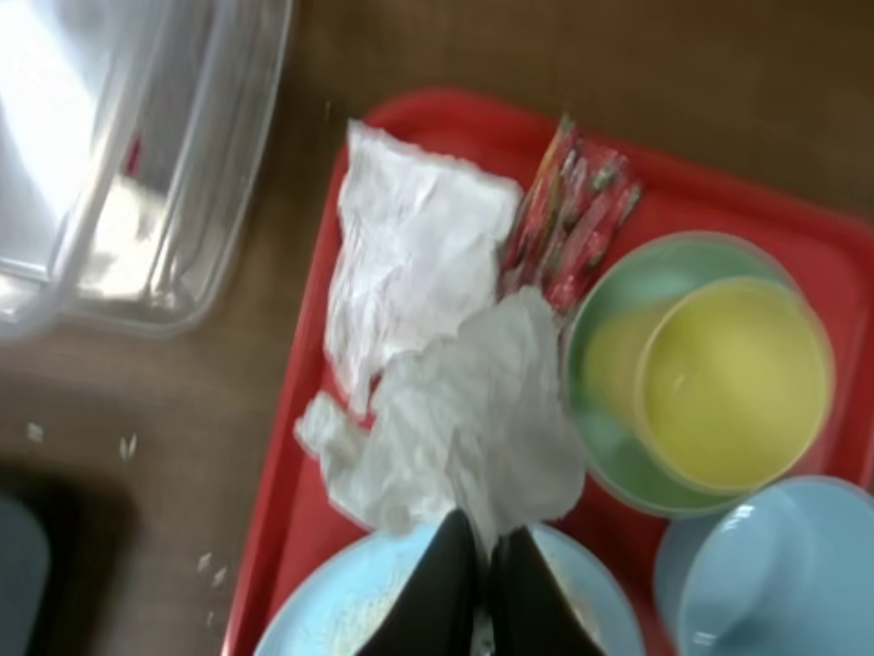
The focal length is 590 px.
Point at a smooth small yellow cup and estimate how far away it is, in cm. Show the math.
Location: (709, 365)
Endpoints: (627, 424), (829, 351)
Apparent span = sqrt((829 - 627)^2 + (424 - 351)^2) = 215 px
True span: about 8.0 cm
Distance = focal length * true span / apparent span = 590 * 8.0 / 215 = 22.0 cm
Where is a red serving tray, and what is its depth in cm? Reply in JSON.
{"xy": [838, 257], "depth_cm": 31.6}
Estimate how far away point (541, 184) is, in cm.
26.0
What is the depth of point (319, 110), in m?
0.265
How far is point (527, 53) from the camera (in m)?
0.283
